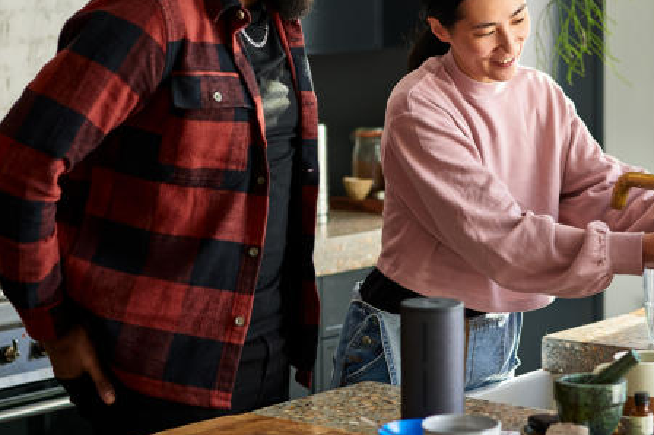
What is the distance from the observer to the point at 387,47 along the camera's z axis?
5022 mm

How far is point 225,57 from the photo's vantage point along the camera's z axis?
8.77 feet

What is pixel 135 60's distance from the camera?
100 inches

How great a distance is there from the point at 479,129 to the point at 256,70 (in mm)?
403

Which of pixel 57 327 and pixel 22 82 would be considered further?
pixel 22 82

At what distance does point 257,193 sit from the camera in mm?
2693

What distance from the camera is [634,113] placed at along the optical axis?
524 cm

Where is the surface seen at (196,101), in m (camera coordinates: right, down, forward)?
(-0.22, -0.19, 2.62)

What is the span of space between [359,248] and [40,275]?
1.88 m

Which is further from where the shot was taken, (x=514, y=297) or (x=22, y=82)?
(x=22, y=82)

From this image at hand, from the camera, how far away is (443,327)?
83.0 inches

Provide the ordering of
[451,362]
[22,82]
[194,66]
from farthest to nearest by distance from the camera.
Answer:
[22,82] > [194,66] > [451,362]

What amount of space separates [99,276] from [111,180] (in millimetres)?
161

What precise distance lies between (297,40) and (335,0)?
191 cm

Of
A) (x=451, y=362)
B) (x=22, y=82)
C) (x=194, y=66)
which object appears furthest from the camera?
(x=22, y=82)

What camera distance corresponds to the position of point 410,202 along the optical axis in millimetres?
2697

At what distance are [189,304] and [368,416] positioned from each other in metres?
0.42

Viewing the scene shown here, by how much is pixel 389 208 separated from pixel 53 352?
0.62 m

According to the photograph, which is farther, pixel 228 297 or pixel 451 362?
pixel 228 297

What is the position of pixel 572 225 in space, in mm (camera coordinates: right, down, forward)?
(451, 15, 2891)

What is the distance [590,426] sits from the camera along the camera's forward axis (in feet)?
6.88

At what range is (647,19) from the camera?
517cm

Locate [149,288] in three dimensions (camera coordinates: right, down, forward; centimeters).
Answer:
(-29, 12, 264)
